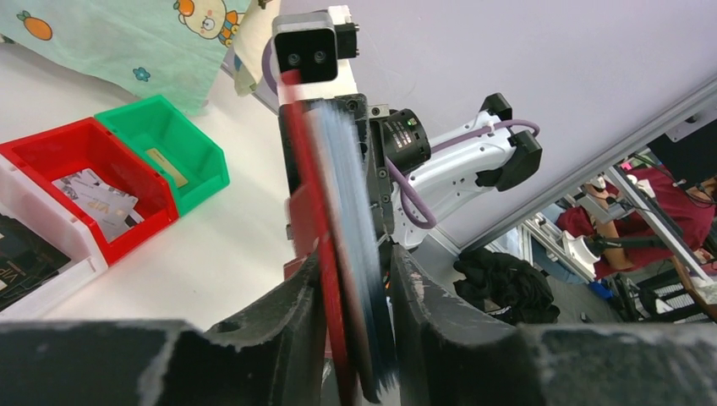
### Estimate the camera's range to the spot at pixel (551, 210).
about 64.3 inches

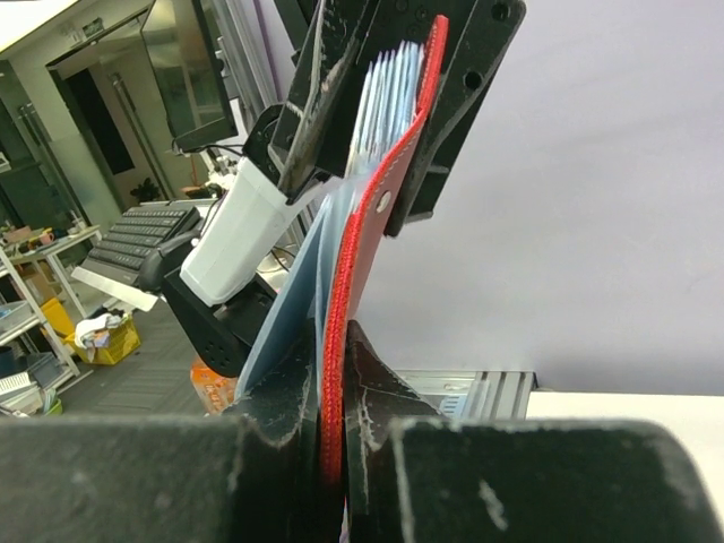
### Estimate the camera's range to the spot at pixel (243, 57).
about 26.9 inches

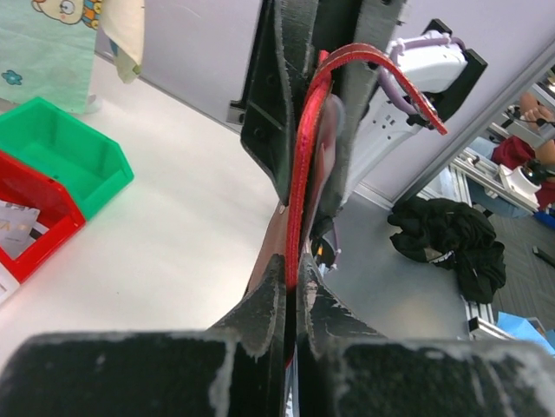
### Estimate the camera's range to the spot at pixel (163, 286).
about 22.7 inches

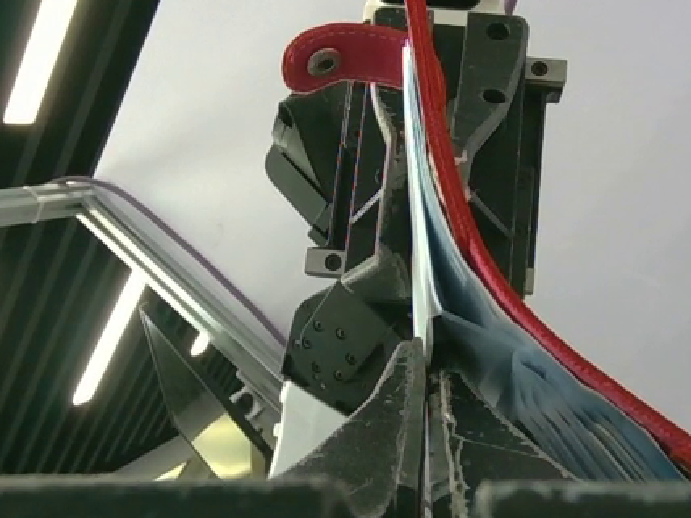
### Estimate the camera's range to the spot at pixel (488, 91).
about 8.5 inches

